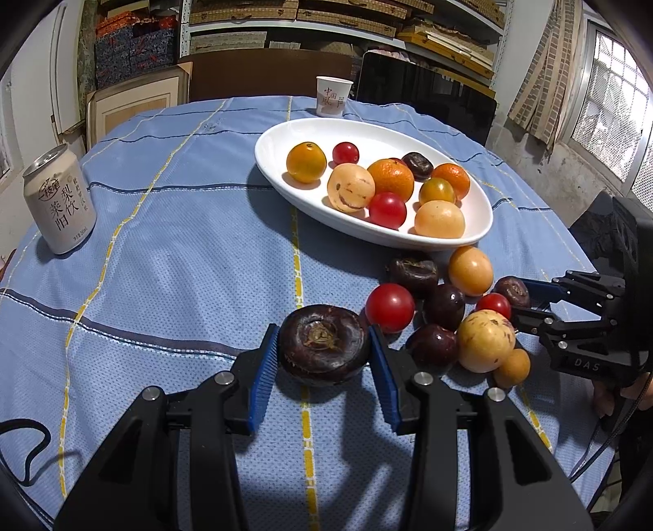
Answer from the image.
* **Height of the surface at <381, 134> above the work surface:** 2.8 centimeters.
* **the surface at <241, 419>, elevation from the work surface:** 5.1 centimeters.
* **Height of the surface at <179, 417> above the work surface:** 4.8 centimeters.
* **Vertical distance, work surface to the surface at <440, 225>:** 3.3 centimeters.
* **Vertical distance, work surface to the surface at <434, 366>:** 1.6 centimeters.
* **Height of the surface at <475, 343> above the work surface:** 2.9 centimeters.
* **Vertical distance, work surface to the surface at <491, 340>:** 3.4 centimeters.
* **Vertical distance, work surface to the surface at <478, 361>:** 2.2 centimeters.
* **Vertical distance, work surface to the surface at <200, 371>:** 0.0 centimeters.
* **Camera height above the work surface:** 12.9 centimeters.
